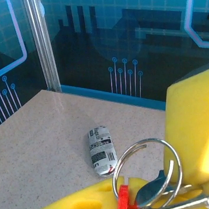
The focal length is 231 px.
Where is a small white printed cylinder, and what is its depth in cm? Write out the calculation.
Position in the image: (100, 151)
Edge pixels: (90, 155), (114, 147)
Size in pixels = sqrt((114 - 90)^2 + (155 - 147)^2) = 25 px
Actual size ≈ 6.1 cm
Distance from the camera = focal length * actual size / size in pixels = 231 * 6.1 / 25 = 56.4 cm
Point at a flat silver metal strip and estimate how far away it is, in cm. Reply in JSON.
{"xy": [184, 205], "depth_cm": 5.8}
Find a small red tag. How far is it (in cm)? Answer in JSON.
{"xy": [123, 207], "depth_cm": 6.4}
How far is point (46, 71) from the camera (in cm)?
88.4
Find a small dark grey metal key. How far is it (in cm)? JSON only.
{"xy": [157, 183], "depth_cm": 6.9}
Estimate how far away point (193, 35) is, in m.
0.640
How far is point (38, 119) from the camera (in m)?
0.745
